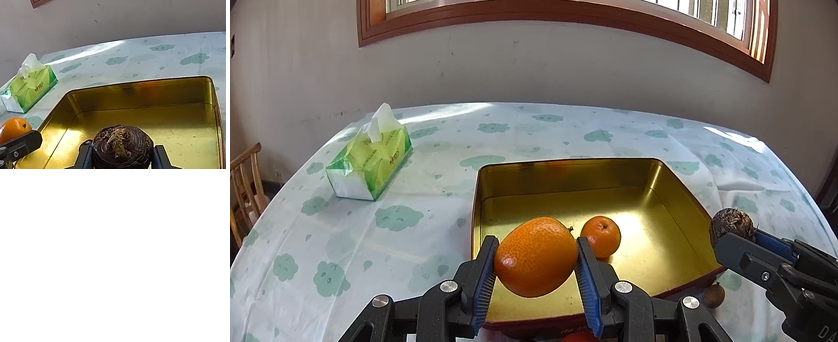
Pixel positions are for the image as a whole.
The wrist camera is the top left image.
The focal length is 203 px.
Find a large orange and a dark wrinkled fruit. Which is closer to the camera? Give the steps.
Large orange: pixel (13, 128), depth ≈ 17.3 cm
Dark wrinkled fruit: pixel (122, 153), depth ≈ 10.5 cm
Comparison: 10.5 < 17.3
Closer: dark wrinkled fruit
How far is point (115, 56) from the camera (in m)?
0.548
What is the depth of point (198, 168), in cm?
20.5
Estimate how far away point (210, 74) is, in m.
0.347
